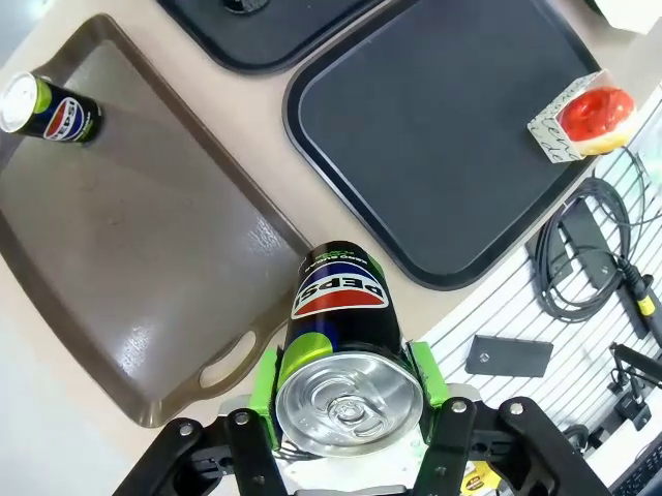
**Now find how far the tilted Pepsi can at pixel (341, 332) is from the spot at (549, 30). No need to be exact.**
Around 43 centimeters, point to point.

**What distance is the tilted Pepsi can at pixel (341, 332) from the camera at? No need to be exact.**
Approximately 13 centimeters.

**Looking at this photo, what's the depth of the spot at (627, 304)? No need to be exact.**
Looks like 55 centimeters.

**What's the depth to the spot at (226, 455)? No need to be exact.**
Roughly 9 centimeters.

